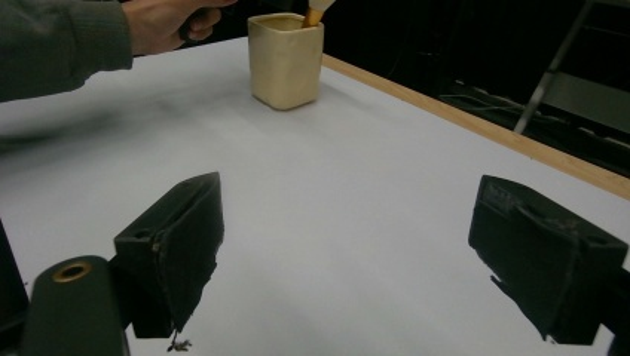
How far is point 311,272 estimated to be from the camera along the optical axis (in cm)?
26.0

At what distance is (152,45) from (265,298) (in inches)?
12.18

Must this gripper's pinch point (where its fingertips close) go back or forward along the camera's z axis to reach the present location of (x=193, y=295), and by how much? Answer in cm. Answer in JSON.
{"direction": "back", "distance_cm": 3.6}

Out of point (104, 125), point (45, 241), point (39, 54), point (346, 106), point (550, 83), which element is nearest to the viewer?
point (45, 241)

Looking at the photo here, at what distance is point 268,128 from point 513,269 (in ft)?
1.219

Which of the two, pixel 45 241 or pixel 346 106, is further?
pixel 346 106

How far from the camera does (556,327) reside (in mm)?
68

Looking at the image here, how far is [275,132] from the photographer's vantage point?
16.37 inches

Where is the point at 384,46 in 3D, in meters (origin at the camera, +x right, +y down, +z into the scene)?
(0.353, -0.666, 1.634)

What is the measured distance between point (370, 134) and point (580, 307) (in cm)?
37.6

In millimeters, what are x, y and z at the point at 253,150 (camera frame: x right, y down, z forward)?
(-72, -32, 384)

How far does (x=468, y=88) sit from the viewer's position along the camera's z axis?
7.054ft

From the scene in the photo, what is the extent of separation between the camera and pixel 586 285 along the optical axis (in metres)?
0.063

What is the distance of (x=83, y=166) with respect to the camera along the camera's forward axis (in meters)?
0.340

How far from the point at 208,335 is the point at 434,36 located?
179.3 centimetres

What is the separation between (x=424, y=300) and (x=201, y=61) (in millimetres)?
540

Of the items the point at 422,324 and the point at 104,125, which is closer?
the point at 422,324

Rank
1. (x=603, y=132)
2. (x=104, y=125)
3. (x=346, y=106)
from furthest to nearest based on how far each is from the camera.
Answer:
(x=603, y=132)
(x=346, y=106)
(x=104, y=125)

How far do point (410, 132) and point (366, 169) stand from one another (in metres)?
0.116

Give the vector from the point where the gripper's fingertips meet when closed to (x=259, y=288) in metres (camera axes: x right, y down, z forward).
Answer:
(-0.051, 0.078, 0.133)

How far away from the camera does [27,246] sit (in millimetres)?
261

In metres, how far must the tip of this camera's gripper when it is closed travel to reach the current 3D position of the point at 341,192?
0.225

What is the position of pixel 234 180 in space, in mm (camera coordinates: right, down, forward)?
(-84, 3, 339)

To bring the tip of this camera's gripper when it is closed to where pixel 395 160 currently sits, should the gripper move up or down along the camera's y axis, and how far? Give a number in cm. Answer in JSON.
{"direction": "up", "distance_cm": 2.7}

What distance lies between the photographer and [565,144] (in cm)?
167.3

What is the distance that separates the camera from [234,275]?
253 mm
